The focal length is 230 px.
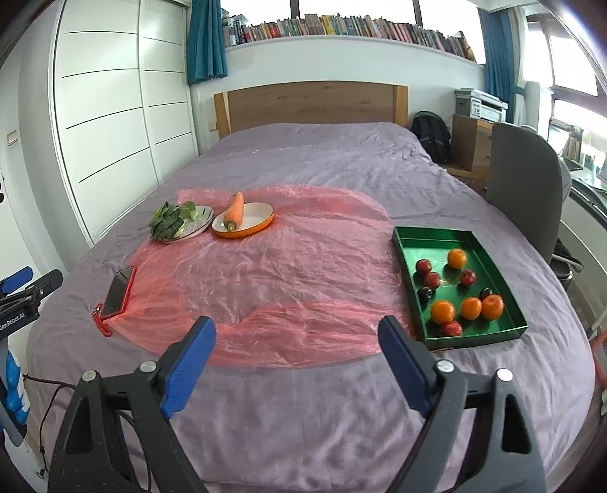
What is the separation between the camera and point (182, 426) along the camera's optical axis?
0.206 metres

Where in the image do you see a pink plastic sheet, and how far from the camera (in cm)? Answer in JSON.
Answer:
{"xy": [285, 266], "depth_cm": 43.6}

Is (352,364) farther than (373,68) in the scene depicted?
No

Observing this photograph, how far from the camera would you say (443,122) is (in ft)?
4.518

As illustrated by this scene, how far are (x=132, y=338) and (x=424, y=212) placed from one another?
0.763 meters

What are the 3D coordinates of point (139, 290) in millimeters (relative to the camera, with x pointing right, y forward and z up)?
(-339, 417, -79)

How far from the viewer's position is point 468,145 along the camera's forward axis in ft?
4.178

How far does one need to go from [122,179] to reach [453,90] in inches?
98.77

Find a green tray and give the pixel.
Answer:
(408,247)

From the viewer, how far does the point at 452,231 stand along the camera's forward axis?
0.470 meters

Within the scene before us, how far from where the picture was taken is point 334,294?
37.0 centimetres

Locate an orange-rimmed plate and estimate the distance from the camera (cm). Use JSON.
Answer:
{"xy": [262, 218], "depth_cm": 60.5}

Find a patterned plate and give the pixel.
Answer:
[201,224]

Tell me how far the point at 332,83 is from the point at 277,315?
5.788 feet

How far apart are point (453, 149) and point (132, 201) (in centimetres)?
240.2

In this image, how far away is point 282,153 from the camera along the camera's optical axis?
1.166 meters

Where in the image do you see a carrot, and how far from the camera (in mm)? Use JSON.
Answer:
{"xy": [234, 211], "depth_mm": 576}

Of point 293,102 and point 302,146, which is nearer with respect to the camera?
point 302,146

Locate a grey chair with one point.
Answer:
[524,182]

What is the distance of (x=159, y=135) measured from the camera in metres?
1.304

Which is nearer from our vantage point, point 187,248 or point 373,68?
point 187,248

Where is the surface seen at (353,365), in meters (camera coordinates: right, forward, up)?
(0.073, 0.270, -0.144)

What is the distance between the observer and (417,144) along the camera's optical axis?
4.138 ft
